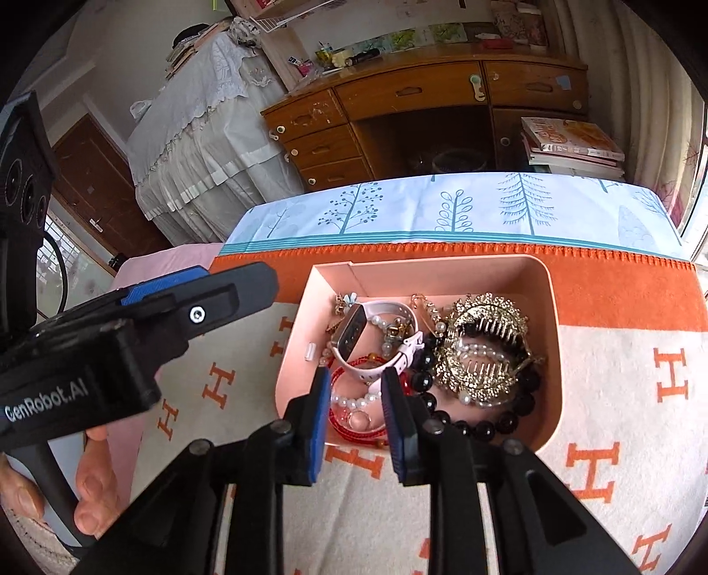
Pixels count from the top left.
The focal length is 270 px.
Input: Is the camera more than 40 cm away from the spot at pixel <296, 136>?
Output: yep
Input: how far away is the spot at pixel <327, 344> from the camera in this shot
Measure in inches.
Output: approx. 8.8 in
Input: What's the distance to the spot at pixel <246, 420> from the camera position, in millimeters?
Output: approx. 224 mm
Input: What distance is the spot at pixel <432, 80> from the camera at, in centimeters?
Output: approx. 58.2 cm
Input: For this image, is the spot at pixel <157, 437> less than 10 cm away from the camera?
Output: nope
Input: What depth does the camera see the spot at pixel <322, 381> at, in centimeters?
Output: approx. 10.6 cm
